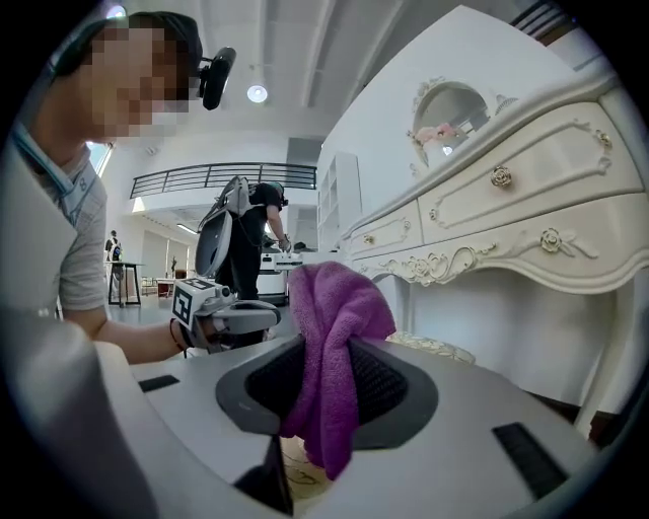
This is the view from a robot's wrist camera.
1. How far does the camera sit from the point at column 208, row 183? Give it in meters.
3.268 m
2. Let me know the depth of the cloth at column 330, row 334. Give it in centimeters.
10.3 cm
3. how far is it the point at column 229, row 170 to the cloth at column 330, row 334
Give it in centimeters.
494.6 cm
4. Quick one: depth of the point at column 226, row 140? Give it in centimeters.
339.5 cm
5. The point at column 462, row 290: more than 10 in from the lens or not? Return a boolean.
true
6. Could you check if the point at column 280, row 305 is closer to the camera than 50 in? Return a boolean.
false
